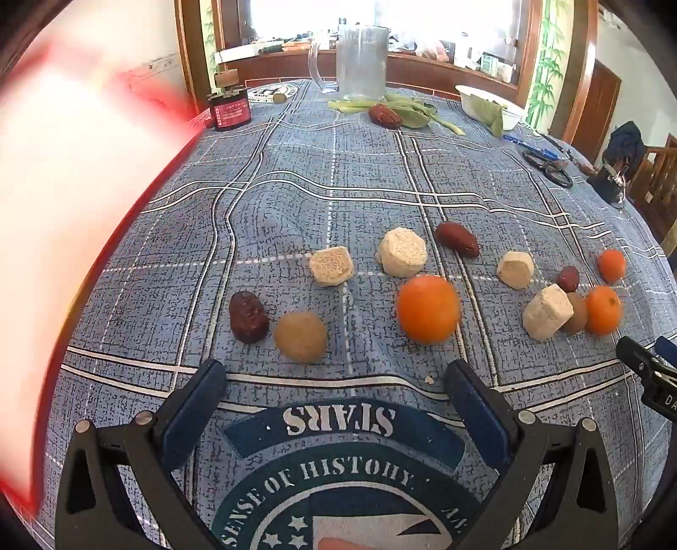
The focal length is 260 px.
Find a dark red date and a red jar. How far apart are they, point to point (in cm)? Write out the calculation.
Dark red date: pixel (249, 316), depth ≈ 11.7 cm
Red jar: pixel (228, 108), depth ≈ 27.5 cm
Offset across the image ≈ 28.0 cm
Depth offset = 27.5 - 11.7 = 15.8 cm
Total distance = √(offset across the image² + depth offset²) = √(28.0² + 15.8²) = 32.2 cm
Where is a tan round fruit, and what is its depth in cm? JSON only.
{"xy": [300, 337], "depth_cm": 10.6}
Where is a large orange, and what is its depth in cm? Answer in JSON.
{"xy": [427, 308], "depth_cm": 10.7}
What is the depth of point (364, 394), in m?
0.100
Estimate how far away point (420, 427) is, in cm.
8.2
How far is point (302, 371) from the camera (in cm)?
11.2
